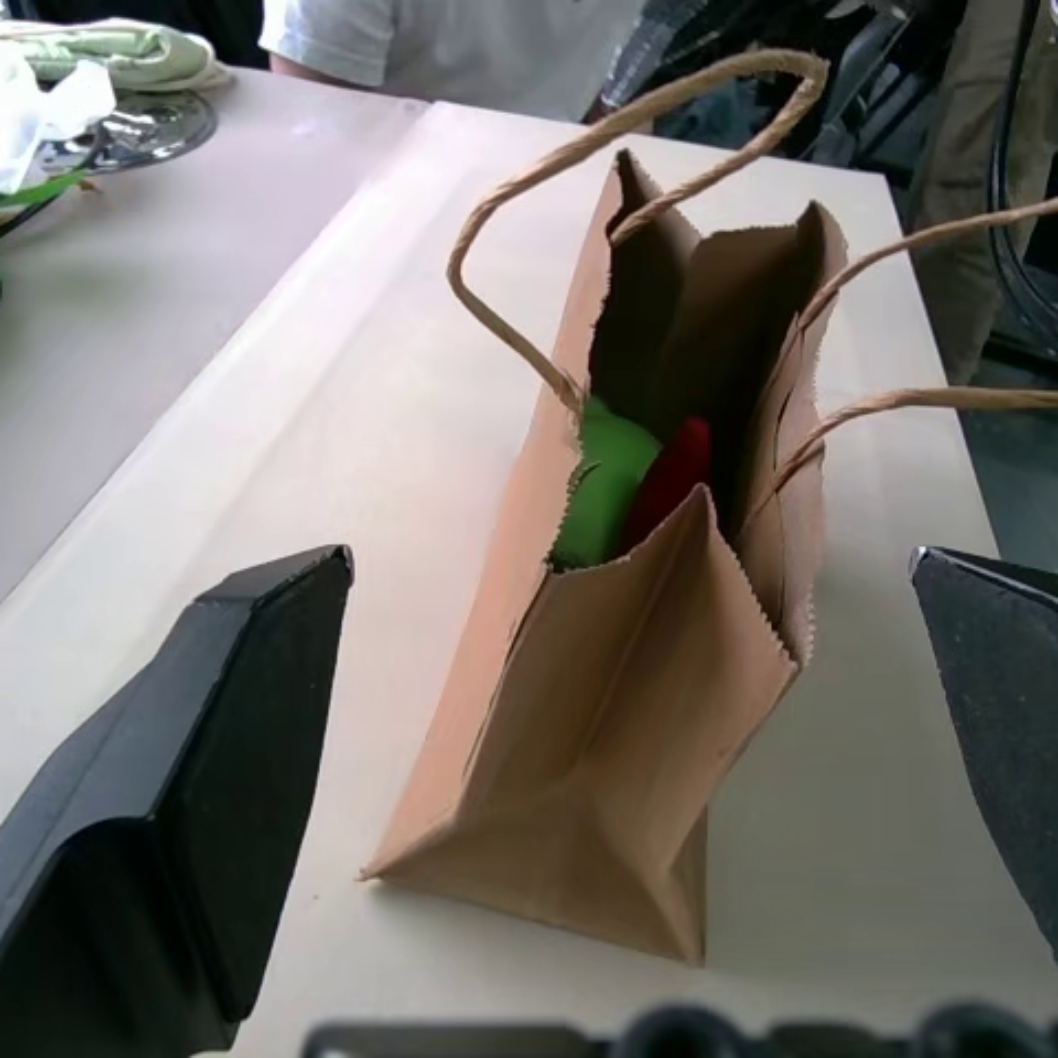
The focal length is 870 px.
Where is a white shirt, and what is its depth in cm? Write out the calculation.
Pixel: (530, 56)
Endpoints: (292, 60), (611, 60)
Apparent size = 611 - 292 = 319 px
True size ≈ 31.7 cm
Depth = focal length · true size / apparent size = 870 · 31.7 / 319 = 86.5 cm
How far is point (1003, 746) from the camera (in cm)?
8.4
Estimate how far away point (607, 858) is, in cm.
22.1
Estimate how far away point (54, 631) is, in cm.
28.6
